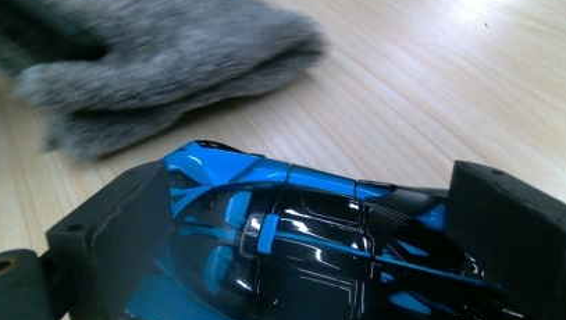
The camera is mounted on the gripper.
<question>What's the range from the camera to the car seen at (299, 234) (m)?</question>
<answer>About 0.081 meters.</answer>
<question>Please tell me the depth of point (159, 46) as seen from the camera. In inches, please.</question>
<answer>5.4 inches or so.</answer>
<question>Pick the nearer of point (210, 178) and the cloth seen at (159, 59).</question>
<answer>Point (210, 178), by the look of it.</answer>
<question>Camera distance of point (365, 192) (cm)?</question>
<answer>9.9 centimeters or so.</answer>
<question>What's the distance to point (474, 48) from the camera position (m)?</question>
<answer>Roughly 0.184 meters.</answer>
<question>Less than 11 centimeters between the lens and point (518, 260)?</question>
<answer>yes</answer>
